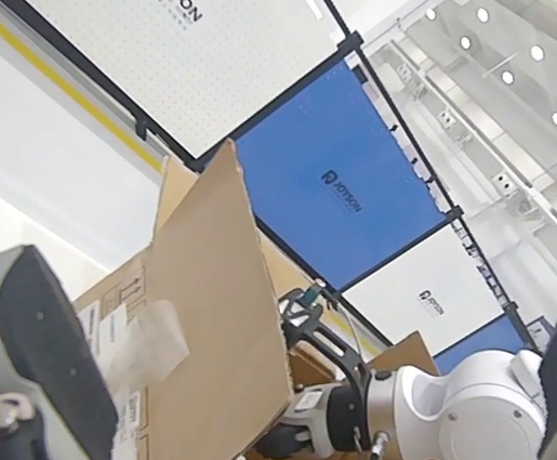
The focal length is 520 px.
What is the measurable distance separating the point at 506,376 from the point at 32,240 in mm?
490

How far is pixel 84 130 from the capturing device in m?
2.274

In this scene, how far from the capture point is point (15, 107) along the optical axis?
1.942 meters

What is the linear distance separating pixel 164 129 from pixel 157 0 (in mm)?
635

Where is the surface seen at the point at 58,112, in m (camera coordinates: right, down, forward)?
(-0.904, -0.486, 2.189)

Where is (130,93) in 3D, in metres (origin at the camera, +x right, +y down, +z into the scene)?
(-0.720, -0.664, 2.586)

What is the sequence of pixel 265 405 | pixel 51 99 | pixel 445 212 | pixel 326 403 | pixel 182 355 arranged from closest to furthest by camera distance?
pixel 265 405 < pixel 182 355 < pixel 326 403 < pixel 51 99 < pixel 445 212

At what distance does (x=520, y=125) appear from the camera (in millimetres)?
7763

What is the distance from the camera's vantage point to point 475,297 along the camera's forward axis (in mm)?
4143

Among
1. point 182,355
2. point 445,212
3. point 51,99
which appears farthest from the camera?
point 445,212

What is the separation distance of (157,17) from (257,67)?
0.519 m

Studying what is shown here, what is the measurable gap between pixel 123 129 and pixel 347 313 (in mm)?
2179

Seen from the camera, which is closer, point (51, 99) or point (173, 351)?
point (173, 351)

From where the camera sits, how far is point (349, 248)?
354.4cm

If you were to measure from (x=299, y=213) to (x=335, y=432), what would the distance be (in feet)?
9.394

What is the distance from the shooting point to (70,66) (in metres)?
2.516

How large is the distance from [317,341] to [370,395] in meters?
0.060

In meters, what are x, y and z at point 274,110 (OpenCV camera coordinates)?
(-0.018, -0.628, 2.776)

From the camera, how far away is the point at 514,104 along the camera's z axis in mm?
7856

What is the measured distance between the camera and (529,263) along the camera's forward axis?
6791 mm

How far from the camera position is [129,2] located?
7.614 feet

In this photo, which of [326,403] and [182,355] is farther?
[326,403]

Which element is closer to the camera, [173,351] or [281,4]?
[173,351]
